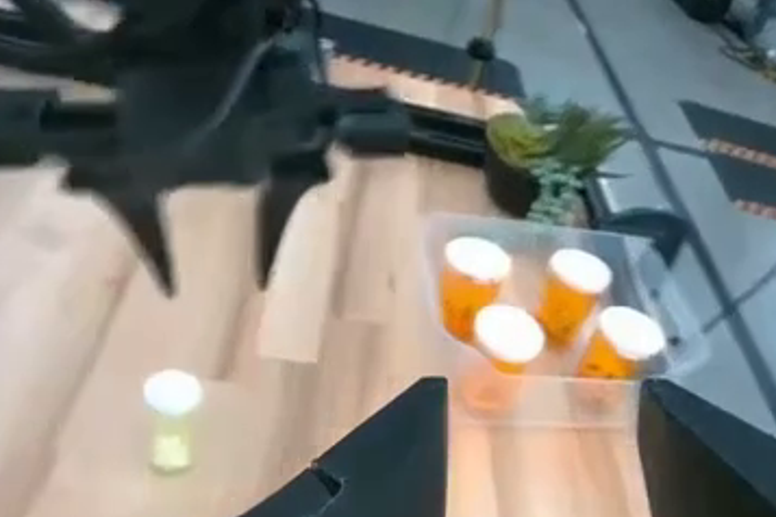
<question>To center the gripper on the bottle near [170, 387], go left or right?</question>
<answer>left</answer>
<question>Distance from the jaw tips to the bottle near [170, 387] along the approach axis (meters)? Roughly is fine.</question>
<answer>roughly 0.22 m</answer>
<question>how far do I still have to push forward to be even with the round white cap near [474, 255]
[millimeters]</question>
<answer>roughly 386 mm</answer>
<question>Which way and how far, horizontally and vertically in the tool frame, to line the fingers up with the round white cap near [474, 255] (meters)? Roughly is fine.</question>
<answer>0.02 m left / 0.10 m down</answer>
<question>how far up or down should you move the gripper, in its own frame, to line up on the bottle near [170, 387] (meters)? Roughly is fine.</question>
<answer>0.12 m down</answer>
